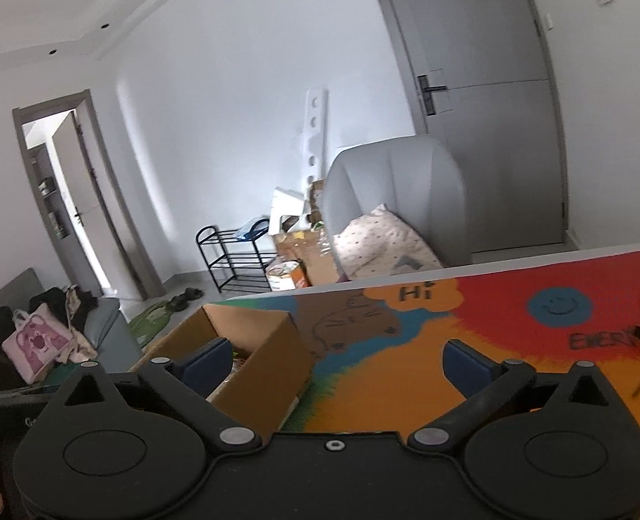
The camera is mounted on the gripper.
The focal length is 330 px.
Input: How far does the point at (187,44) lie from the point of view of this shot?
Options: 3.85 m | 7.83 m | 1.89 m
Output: 1.89 m
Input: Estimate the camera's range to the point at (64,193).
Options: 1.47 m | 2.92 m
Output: 2.92 m
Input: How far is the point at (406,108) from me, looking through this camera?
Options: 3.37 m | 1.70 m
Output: 1.70 m
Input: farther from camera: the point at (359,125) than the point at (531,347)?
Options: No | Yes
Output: Yes
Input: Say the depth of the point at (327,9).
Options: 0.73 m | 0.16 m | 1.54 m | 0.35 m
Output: 1.54 m
